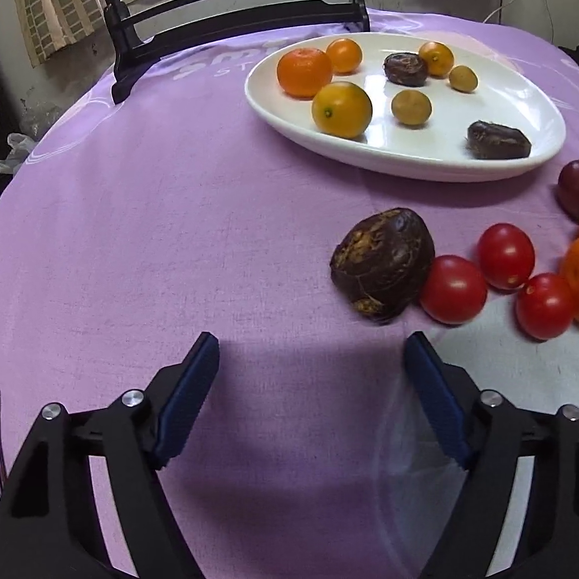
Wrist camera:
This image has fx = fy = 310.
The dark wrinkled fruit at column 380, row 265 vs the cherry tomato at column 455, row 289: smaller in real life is the cherry tomato.
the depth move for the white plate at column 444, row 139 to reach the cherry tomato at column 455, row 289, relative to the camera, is closer
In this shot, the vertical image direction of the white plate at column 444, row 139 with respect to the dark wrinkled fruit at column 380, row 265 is up.
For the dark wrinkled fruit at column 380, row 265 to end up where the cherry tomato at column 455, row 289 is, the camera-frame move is 3 centimetres to the right, 1 centimetre down and 0 centimetres back.
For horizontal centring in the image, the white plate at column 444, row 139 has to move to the left.
